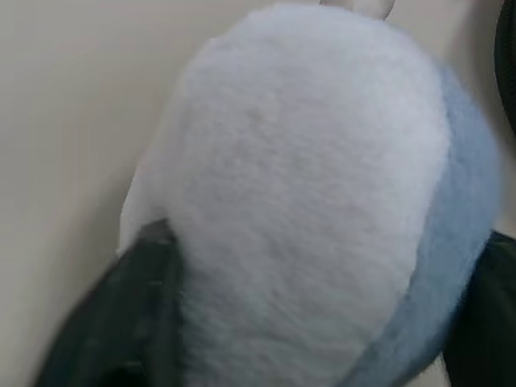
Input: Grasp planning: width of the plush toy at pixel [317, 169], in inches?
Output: 2.2 in or so.
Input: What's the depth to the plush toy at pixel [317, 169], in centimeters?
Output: Looks like 7.3 cm.
